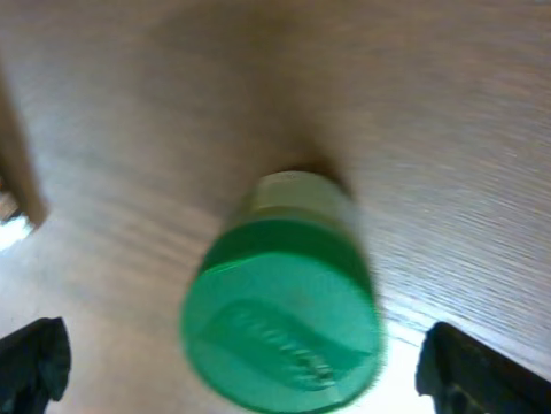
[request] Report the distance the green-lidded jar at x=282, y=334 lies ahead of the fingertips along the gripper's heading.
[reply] 0.012 m forward.
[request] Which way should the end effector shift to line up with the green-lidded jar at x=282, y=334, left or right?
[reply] Hmm, right.
